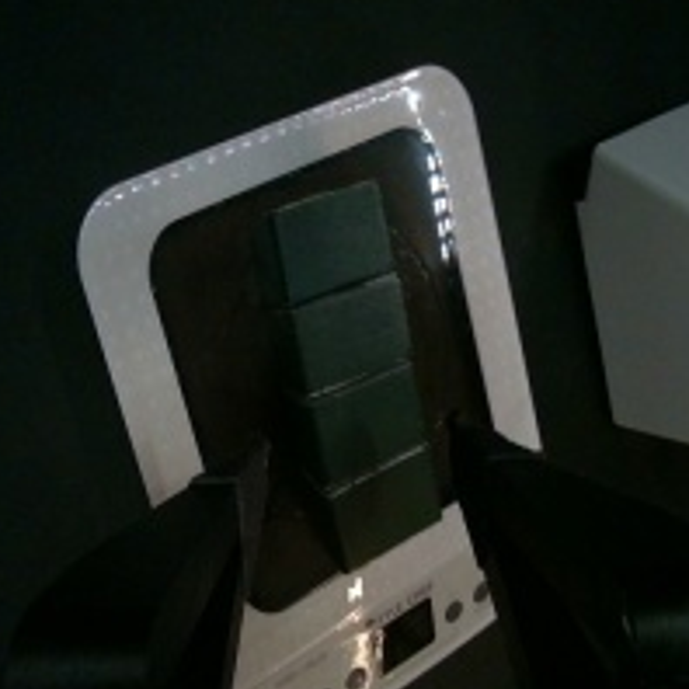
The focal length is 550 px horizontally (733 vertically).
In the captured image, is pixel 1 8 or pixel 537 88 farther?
pixel 537 88

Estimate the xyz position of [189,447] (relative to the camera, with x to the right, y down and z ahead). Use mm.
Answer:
(-53, 27, 186)

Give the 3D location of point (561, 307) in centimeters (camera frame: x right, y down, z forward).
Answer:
(10.5, -1.3, 26.6)

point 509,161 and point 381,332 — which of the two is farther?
point 509,161

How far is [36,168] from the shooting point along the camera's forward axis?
18.4 cm

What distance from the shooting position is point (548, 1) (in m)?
0.251

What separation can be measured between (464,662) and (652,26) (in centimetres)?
25.1

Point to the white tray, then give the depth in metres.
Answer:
(127, 339), 0.178 metres

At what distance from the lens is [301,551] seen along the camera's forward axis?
0.664ft

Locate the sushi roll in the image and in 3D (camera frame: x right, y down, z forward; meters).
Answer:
[335, 339], at (-0.003, -0.001, 0.166)

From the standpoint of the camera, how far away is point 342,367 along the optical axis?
0.549 ft

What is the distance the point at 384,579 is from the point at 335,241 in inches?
4.23

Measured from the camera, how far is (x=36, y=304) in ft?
0.607

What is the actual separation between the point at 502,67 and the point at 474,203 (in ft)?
0.199

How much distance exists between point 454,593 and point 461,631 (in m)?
0.015

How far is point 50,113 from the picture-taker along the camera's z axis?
18.4 cm

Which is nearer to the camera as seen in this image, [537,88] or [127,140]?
[127,140]

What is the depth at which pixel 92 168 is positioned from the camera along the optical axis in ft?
0.620

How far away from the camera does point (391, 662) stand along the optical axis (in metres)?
0.223
